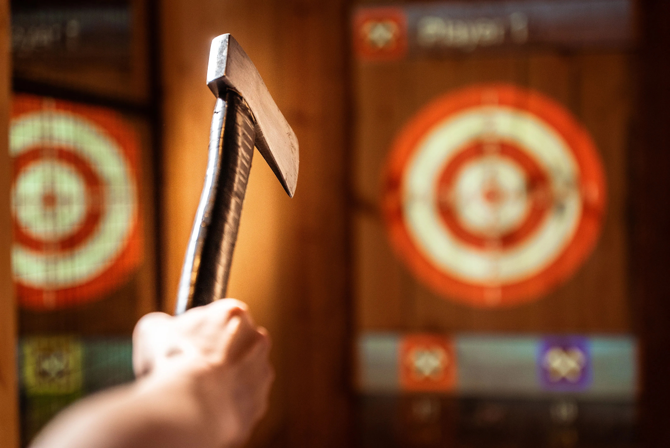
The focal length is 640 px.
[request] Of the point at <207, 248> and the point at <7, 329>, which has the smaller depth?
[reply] point at <207, 248>
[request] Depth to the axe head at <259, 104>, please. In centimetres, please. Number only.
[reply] 59.5
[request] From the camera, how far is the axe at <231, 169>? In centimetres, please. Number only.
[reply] 56.2
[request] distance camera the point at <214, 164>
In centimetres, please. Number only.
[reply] 56.2
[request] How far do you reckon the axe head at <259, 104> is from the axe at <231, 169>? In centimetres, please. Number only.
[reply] 7.4
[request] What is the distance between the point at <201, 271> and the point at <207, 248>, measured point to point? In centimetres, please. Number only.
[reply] 2.1
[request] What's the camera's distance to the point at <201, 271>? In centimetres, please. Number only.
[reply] 55.4
